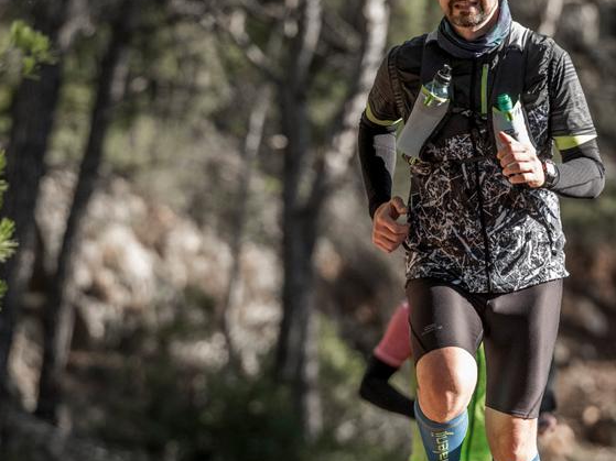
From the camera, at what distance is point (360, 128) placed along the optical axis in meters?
11.5

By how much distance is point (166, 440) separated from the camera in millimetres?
33628

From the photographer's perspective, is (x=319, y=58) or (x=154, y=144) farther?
(x=154, y=144)

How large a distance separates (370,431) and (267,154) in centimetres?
1720

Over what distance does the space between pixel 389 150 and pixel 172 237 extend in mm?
38050

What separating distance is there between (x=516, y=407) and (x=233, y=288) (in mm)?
32652

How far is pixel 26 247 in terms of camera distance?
100ft

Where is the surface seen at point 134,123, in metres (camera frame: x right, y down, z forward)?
(-2.31, -1.43, 45.56)

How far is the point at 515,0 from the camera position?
38309 mm

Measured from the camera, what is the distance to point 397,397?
42.9ft

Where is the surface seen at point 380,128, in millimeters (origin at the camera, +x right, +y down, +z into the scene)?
(241, -339, 11306)

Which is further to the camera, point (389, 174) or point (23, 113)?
point (23, 113)

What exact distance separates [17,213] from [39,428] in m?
2.63

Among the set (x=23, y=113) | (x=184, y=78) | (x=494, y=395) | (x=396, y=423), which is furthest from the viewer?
(x=184, y=78)

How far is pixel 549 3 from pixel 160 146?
1226 cm

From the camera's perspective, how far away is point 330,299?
4966 cm

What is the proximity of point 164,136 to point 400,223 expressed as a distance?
36956mm

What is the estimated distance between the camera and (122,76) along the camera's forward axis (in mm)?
35836

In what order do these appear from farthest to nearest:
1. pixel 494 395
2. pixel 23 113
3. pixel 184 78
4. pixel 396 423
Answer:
1. pixel 184 78
2. pixel 396 423
3. pixel 23 113
4. pixel 494 395

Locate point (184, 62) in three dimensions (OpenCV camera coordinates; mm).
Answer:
(-1537, -2100, 42511)

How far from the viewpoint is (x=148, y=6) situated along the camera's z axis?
39378 mm

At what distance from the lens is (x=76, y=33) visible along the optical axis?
3633cm

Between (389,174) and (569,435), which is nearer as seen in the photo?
(389,174)
